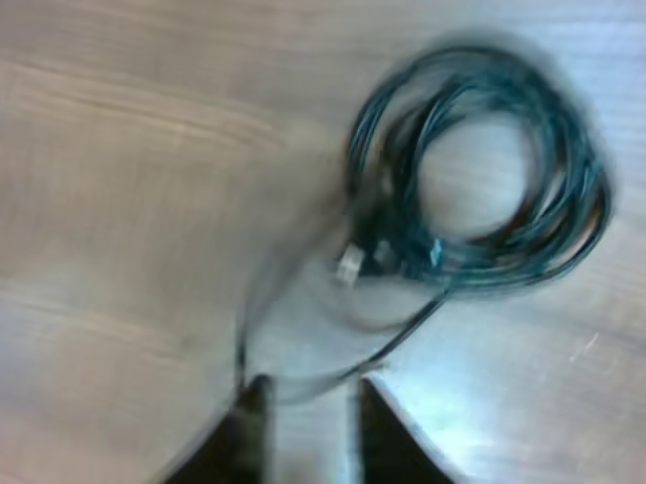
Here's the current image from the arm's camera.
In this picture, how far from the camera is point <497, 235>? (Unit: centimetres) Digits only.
24.6
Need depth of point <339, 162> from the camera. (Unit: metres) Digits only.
0.255
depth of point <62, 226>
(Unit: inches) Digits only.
12.0
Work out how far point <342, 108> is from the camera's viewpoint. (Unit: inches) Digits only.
9.7
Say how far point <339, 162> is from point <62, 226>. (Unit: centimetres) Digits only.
20.5
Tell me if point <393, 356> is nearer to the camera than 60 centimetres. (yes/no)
yes
